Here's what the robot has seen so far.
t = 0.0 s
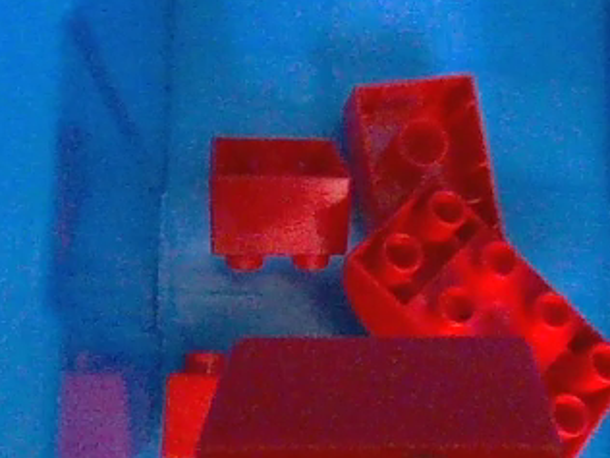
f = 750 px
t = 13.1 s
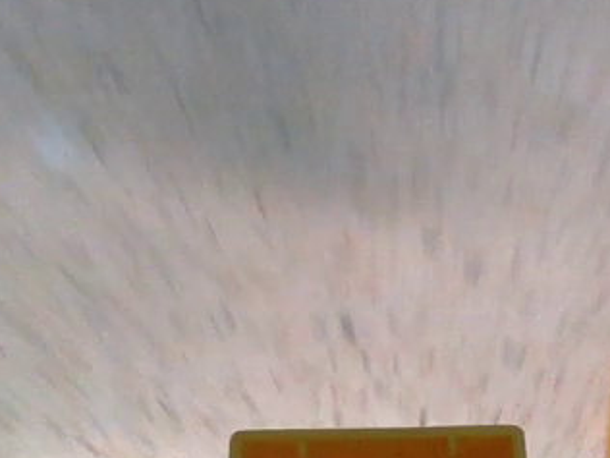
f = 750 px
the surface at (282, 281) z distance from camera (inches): 6.5
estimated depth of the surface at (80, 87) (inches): 6.2
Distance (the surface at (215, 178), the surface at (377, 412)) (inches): 2.5
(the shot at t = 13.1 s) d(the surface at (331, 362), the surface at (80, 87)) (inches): 3.1
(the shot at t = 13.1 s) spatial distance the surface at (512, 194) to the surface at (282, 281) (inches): 2.2
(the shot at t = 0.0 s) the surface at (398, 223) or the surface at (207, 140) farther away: surface at (207, 140)
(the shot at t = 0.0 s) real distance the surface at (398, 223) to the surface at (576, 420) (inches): 2.3
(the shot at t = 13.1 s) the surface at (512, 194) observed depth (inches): 6.6
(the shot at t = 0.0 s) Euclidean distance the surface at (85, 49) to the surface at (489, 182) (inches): 4.3
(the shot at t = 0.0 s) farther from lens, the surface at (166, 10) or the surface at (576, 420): surface at (166, 10)
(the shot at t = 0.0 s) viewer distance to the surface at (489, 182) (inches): 7.3
